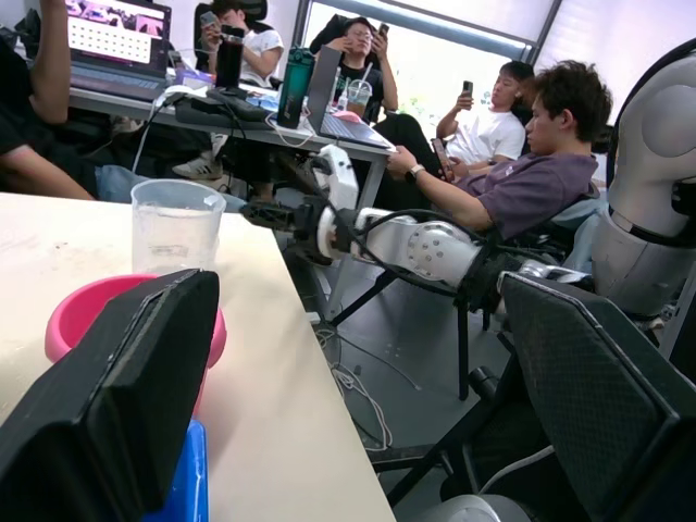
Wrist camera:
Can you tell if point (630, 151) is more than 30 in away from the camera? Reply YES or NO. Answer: NO
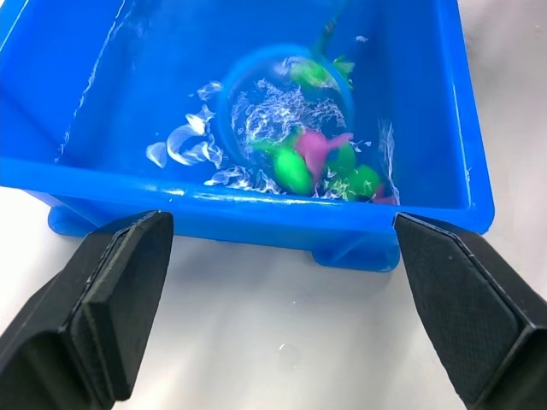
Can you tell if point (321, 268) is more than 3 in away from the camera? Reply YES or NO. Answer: YES
